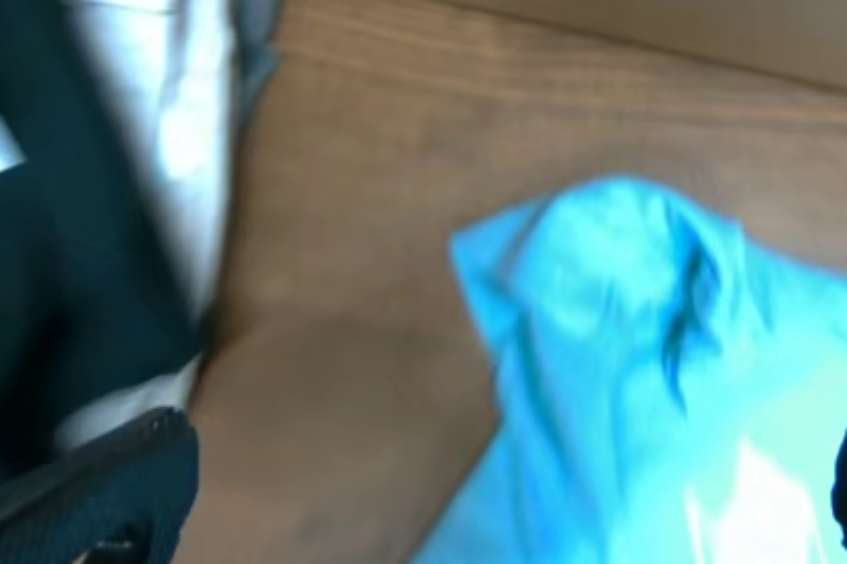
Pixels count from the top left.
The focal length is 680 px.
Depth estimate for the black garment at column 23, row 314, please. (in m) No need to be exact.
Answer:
0.22
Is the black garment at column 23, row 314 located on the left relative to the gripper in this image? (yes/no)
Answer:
Yes
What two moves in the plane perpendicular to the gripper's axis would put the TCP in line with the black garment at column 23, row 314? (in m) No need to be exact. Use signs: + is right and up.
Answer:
(-0.17, -0.06)
